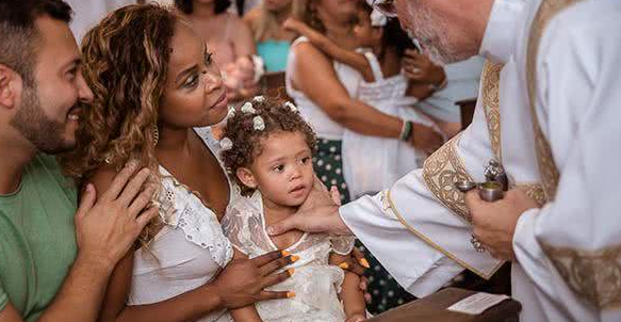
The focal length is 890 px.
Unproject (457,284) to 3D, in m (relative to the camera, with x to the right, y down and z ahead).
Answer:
(0.72, 0.60, 4.39)

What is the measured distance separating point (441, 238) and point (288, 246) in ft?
1.63

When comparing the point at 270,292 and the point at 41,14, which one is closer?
the point at 41,14

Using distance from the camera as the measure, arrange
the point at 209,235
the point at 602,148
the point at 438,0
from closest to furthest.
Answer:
the point at 602,148, the point at 438,0, the point at 209,235

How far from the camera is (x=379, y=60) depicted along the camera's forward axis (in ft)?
16.1

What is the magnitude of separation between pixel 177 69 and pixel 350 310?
93 cm

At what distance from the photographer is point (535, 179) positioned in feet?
7.34

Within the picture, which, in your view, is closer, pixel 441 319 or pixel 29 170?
pixel 441 319

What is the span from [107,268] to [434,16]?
1027 millimetres

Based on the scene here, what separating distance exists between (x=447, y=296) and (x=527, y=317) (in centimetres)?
28

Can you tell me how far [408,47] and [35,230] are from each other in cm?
307

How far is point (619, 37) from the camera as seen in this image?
5.88 feet

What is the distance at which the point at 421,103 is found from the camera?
5359mm

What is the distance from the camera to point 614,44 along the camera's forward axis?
1.79 metres

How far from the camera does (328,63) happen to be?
15.4 feet

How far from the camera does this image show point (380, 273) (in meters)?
4.40

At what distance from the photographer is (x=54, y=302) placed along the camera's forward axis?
2.15 metres

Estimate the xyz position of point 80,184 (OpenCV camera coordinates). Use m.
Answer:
(-0.65, 0.07, 2.52)

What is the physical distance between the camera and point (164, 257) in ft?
8.44

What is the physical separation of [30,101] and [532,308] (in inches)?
53.7

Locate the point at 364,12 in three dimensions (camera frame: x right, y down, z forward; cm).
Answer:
(30, -83, 499)

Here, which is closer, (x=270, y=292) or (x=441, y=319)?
(x=441, y=319)

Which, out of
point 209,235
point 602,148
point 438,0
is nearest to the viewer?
point 602,148
